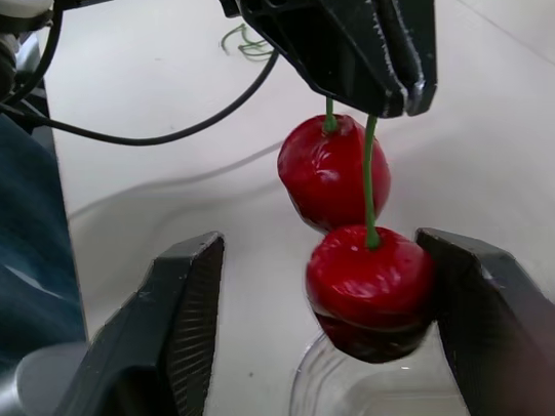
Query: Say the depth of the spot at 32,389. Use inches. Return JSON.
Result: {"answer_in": 13.9}
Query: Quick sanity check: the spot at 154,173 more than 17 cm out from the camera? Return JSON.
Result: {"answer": true}
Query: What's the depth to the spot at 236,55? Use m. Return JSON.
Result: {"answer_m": 0.383}
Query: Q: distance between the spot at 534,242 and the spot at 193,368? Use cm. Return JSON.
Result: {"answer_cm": 23.3}
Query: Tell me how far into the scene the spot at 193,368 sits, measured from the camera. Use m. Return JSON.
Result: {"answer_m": 0.069}
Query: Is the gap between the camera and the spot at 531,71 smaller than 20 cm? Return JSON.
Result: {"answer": false}
